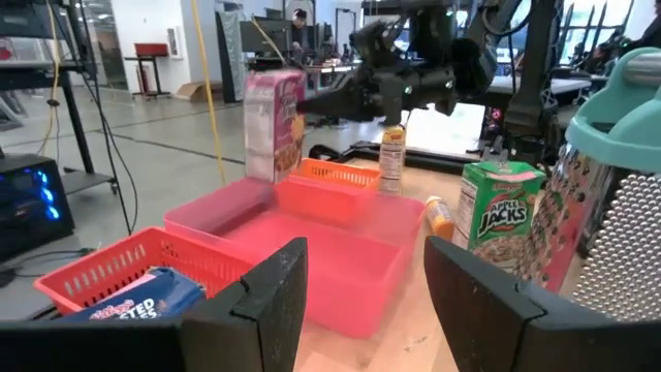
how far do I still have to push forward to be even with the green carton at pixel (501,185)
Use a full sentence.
Along the tool axis, the green carton at pixel (501,185) sits beyond the tool tip by 23.6 centimeters.
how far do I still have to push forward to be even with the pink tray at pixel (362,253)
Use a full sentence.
Along the tool axis, the pink tray at pixel (362,253) sits beyond the tool tip by 27.1 centimeters.
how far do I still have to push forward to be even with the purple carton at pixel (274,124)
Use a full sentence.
Along the tool axis, the purple carton at pixel (274,124) sits beyond the tool tip by 25.8 centimeters.
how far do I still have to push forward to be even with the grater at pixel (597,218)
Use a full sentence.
Along the tool axis, the grater at pixel (597,218) sits beyond the tool tip by 9.9 centimeters.
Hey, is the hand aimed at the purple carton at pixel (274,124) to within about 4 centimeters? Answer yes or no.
No.
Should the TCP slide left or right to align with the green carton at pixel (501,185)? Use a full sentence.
From the hand's current position, the green carton at pixel (501,185) is to the right.
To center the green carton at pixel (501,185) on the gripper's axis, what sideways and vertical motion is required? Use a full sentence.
The alignment correction needed for the green carton at pixel (501,185) in gripper coordinates is 16.6 centimeters to the right and 6.1 centimeters down.
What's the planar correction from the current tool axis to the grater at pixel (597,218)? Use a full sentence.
The sideways and vertical offset from the gripper's axis to the grater at pixel (597,218) is 16.1 centimeters to the right and 3.6 centimeters down.
